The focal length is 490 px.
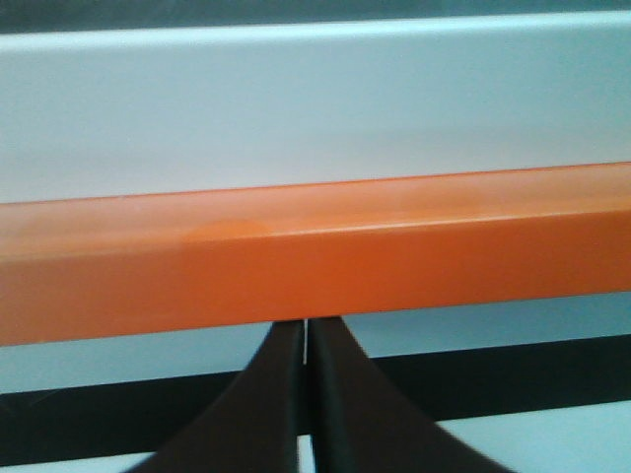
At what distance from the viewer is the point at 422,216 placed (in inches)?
4.01

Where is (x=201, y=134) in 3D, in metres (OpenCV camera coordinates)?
(-0.024, -0.019, 0.115)

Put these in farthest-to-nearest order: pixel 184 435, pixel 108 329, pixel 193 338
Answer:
pixel 193 338
pixel 108 329
pixel 184 435

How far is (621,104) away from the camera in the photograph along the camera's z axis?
0.12 meters

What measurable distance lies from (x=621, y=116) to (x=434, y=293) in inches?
2.72

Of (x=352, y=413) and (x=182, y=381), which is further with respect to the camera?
(x=182, y=381)

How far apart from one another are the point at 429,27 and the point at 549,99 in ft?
0.12

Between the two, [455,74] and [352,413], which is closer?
[352,413]

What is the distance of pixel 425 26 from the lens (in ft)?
0.35

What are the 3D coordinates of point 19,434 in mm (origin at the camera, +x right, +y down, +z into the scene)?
(-104, 80, 179)

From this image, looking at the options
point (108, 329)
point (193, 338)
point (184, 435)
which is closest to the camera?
point (184, 435)

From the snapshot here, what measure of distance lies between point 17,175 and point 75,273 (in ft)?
0.12

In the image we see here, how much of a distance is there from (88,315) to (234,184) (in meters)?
0.05

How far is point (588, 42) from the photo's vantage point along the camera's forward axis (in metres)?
0.11

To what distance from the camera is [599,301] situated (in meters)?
0.18

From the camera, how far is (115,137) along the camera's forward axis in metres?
0.11

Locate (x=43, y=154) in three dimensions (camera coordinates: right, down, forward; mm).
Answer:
(-60, -14, 113)

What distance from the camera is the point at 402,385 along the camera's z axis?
177mm

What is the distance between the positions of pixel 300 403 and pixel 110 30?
93mm

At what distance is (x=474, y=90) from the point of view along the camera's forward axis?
114mm

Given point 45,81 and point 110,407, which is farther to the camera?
point 110,407

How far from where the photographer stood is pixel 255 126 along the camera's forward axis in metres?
0.12
